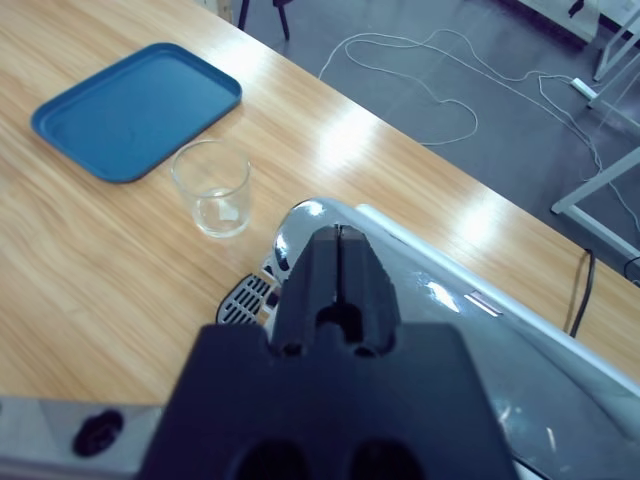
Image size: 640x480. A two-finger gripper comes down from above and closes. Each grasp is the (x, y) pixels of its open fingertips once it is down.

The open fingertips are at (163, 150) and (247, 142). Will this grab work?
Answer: No

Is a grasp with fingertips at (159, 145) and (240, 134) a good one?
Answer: No

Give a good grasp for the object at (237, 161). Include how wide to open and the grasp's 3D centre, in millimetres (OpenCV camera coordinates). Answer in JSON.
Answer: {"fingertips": [[167, 182], [257, 173]], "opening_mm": 90, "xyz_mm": [-120, -80, 313]}

